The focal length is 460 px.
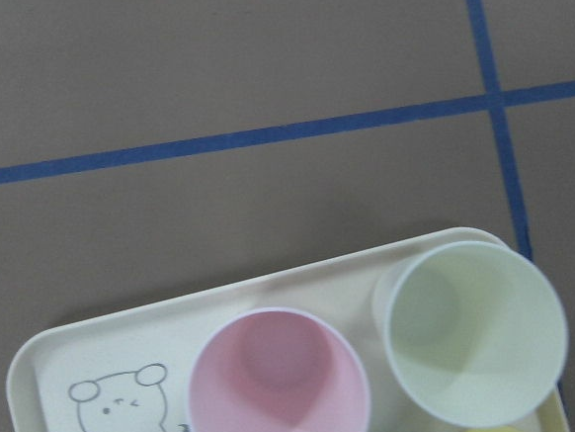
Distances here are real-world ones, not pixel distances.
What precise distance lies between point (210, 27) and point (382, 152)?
0.133 meters

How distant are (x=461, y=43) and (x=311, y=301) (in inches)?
7.29

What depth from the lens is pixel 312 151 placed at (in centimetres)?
28.3

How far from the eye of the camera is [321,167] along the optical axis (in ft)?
0.928

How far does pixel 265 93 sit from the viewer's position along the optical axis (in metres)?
0.285

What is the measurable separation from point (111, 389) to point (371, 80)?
246 millimetres

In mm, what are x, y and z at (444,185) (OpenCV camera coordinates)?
(96, -19, 282)

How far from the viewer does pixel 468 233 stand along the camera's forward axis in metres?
0.269

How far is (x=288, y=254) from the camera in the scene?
280 millimetres

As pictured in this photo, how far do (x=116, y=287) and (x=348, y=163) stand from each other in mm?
160

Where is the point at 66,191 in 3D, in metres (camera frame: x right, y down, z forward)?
(-0.136, -0.015, 0.282)

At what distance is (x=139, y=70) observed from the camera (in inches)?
11.26

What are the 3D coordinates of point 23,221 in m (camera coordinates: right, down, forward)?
(-0.162, 0.004, 0.281)

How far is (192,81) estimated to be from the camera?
11.25 inches

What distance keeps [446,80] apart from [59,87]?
24.1 centimetres

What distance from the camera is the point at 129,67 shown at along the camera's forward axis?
286 mm

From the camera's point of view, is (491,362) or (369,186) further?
(369,186)

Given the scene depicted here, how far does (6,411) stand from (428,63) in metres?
0.334

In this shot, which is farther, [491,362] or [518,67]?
[518,67]

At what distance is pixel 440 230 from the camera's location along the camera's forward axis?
10.56 inches
